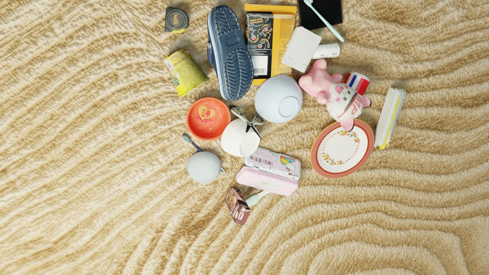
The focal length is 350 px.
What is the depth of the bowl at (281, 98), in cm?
103.7
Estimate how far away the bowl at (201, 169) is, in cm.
106.4
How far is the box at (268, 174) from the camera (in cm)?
113.2
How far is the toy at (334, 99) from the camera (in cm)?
103.5
